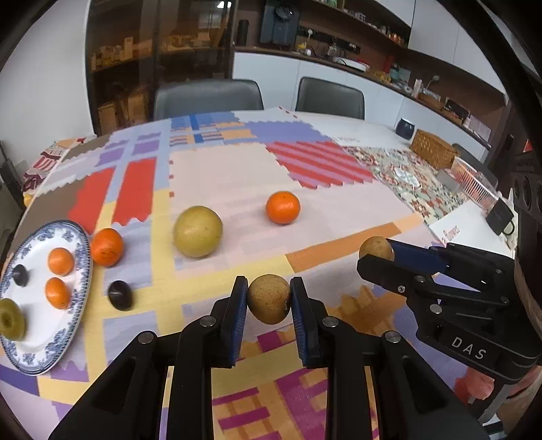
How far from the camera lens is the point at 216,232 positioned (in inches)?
7.31

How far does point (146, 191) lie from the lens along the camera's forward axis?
26.3cm

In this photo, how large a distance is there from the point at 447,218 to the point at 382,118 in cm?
154.6

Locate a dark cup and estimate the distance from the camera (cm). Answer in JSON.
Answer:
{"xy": [405, 128], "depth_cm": 70.8}

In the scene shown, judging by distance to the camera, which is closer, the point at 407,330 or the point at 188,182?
the point at 407,330

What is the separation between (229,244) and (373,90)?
167.5 cm

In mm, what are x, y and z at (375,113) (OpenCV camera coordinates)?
(868, -950, 1344)

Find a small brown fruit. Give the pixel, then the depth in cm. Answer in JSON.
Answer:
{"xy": [269, 298], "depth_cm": 10.5}

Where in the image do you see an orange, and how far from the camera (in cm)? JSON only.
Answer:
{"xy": [107, 246], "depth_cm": 15.9}

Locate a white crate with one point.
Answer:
(474, 184)

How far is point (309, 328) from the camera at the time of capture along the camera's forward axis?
7.7 centimetres

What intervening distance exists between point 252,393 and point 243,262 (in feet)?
0.411

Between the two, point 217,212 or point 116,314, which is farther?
point 217,212

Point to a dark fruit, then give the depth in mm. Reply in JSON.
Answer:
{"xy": [120, 295], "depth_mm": 139}

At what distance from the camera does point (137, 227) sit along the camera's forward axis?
0.217m

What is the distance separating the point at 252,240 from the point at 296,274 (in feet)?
0.202

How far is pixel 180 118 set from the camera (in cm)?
49.4

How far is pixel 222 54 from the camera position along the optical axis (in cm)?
90.0

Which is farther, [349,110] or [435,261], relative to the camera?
[349,110]

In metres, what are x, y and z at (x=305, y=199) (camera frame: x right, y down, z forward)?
(0.051, -0.044, 0.289)

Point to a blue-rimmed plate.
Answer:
(76,298)

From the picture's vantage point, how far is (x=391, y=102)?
1.306 m

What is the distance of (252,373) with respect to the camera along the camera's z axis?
13.4 cm
